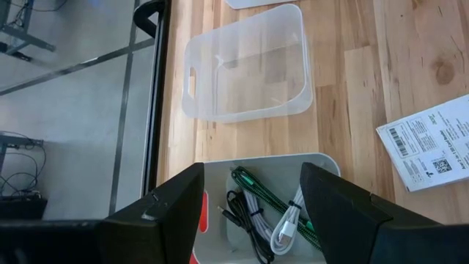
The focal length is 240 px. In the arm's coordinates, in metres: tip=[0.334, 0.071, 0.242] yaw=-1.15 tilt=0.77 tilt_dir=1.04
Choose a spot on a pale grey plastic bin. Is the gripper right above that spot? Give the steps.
Pale grey plastic bin: pixel (222, 246)
Where the gripper would land: (336, 188)
Offset right in the image ≈ -0.170 m
Offset up in the image ≈ -0.084 m
Image right, in the arm's axes = (cos(yaw), sin(yaw)) = (cos(-1.15), sin(-1.15)) = (0.408, -0.913)
Image up, in the arm's axes = (-sin(yaw), cos(yaw)) = (0.913, 0.408)
Move = offset right × image right + offset up × image up = -0.170 × (0.408, -0.913) + (-0.084) × (0.913, 0.408) = (-0.146, 0.121) m
Target = tip + move = (0.334, 0.071) + (-0.146, 0.121) = (0.188, 0.192) m
Distance to move = √((-0.146)² + 0.121²) = 0.190 m
Lined up (within 0.02 m)? 0.190 ≥ 0.02, so no
